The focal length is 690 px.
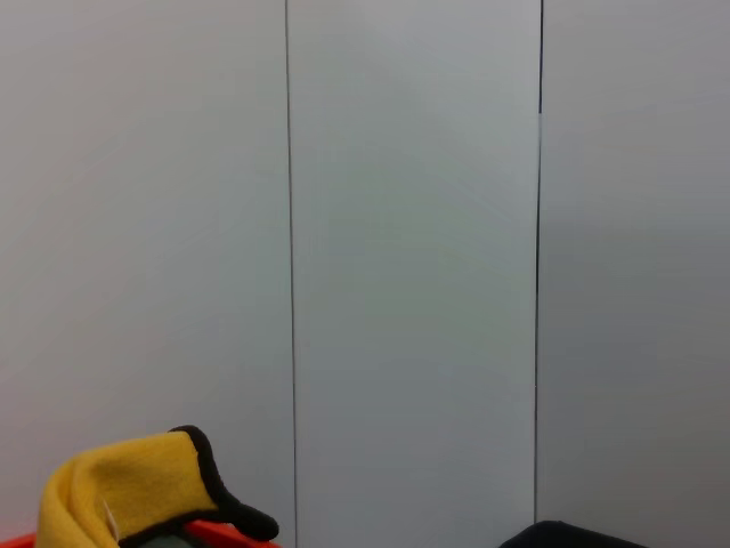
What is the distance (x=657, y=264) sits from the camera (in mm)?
725

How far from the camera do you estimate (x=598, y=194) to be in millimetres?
753

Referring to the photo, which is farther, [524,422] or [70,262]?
[524,422]

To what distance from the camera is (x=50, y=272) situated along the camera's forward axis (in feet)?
1.35

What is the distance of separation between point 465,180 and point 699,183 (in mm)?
230

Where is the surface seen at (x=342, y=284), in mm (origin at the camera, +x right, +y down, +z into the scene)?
(-12, 7, 586)

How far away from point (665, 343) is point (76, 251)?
0.58m

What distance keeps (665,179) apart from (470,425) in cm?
32.1

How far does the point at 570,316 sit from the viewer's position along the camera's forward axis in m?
0.78

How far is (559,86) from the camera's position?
0.77 meters

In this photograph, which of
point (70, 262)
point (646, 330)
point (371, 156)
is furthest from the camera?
point (646, 330)

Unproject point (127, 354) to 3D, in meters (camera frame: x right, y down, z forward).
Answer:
(-0.148, 0.050, 0.450)

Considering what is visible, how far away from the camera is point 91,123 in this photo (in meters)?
0.43

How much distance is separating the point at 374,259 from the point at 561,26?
1.175 ft

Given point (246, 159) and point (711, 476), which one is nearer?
point (246, 159)

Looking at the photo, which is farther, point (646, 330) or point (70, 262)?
point (646, 330)

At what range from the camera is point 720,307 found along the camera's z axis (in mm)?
694

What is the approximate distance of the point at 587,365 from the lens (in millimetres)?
777

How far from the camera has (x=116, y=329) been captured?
444 mm

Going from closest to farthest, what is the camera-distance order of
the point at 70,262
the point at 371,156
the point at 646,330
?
the point at 70,262 < the point at 371,156 < the point at 646,330

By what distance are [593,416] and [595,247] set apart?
0.19 meters

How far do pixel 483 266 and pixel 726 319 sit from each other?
0.24 metres

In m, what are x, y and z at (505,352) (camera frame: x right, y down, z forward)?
(0.164, 0.083, 0.770)
